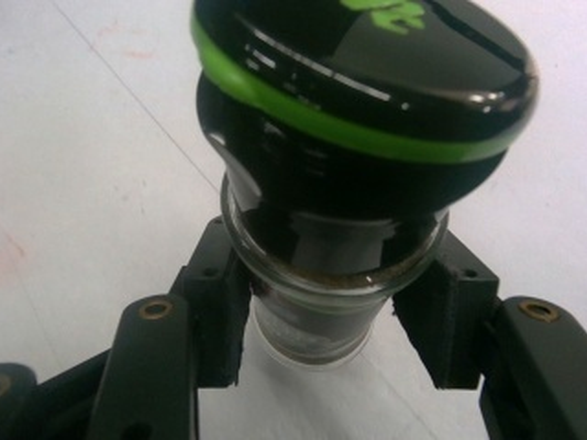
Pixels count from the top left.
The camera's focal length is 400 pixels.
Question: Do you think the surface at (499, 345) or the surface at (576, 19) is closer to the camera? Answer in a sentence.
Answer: Of the surface at (499, 345) and the surface at (576, 19), the shallower in depth is the surface at (499, 345).

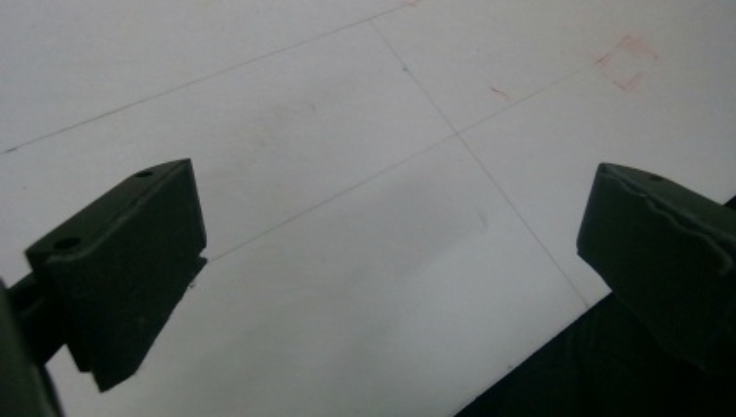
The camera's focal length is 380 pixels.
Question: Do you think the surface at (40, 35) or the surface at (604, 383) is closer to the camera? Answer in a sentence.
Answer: Of the surface at (40, 35) and the surface at (604, 383), the shallower in depth is the surface at (604, 383).

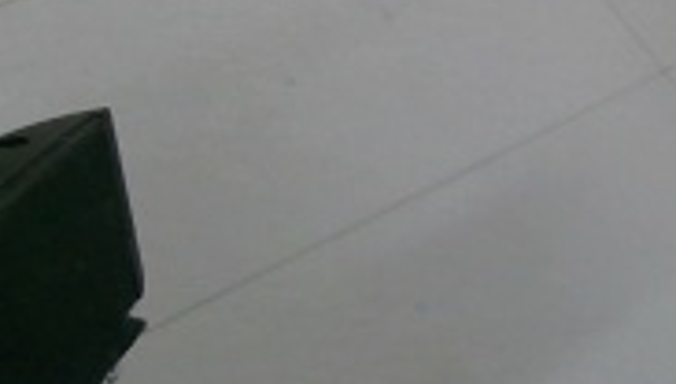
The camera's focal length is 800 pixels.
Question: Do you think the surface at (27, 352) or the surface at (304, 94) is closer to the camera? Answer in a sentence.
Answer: Of the surface at (27, 352) and the surface at (304, 94), the shallower in depth is the surface at (27, 352).

